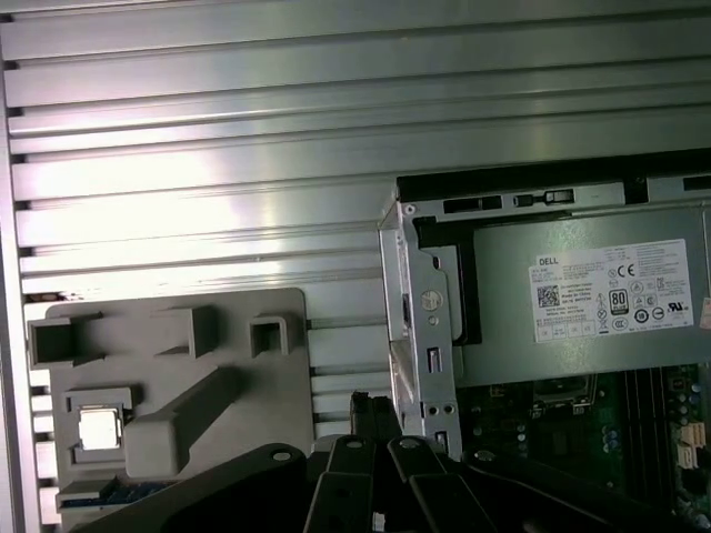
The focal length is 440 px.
<question>Verify: the spot at (413, 268) has smaller depth from the camera than the grey fixture plate at (223, 334).</question>
<answer>Yes.</answer>
<question>For this image, determine the depth of the cpu at (98, 426). Report lengths in inches.</question>
<answer>The depth is 13.9 inches.</answer>
<question>If you measured from the camera, would the spot at (693, 129) or the spot at (494, 358) be closer?</question>
<answer>Looks like the spot at (494, 358).</answer>
<question>How far off is the spot at (56, 307) from whoever took this picture? Report lengths in inches.</question>
<answer>The spot at (56, 307) sits about 14.5 inches away.</answer>
<question>Report the depth value at the spot at (123, 369). Report lengths in inches.</question>
<answer>Depth: 14.4 inches.</answer>
